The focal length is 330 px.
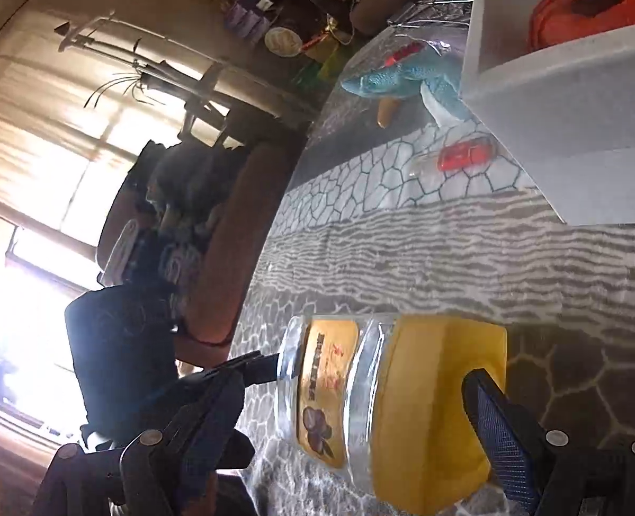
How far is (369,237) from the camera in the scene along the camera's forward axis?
0.30 m

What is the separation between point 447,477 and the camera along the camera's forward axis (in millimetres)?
98

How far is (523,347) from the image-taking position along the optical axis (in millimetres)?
133

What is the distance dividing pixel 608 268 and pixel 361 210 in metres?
0.25

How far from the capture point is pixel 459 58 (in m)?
0.19

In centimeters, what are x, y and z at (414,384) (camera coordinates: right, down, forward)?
(3.5, 4.7, 11.0)

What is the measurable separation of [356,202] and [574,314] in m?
0.26

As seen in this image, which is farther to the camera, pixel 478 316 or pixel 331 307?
pixel 331 307

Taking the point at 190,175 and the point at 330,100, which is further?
the point at 190,175

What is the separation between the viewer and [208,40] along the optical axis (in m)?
1.58

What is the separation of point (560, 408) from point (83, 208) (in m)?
1.87

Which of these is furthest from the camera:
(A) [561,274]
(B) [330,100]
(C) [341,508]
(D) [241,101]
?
(D) [241,101]

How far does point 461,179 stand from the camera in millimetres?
219

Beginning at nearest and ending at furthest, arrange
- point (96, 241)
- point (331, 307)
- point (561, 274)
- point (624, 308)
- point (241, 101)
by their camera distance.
1. point (624, 308)
2. point (561, 274)
3. point (331, 307)
4. point (96, 241)
5. point (241, 101)

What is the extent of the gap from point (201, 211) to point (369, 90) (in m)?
0.96

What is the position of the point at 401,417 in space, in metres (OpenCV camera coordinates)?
(0.030, 0.059, 0.108)

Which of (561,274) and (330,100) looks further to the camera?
(330,100)

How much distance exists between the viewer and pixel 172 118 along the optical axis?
58.02 inches

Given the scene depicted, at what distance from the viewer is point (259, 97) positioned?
165.5 centimetres

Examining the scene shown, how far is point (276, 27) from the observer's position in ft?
4.77

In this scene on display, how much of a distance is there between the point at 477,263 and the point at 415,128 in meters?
0.18

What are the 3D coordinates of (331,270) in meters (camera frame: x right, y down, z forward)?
(0.014, 0.013, 0.332)

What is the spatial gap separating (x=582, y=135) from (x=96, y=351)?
0.25m
